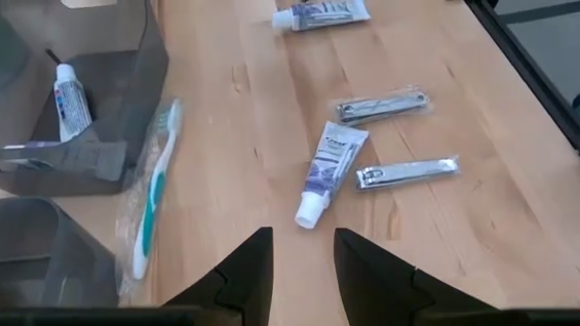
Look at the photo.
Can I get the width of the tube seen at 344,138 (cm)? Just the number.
2.6
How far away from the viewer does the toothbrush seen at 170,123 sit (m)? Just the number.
0.299
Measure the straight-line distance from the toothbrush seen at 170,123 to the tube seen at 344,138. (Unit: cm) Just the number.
15.4
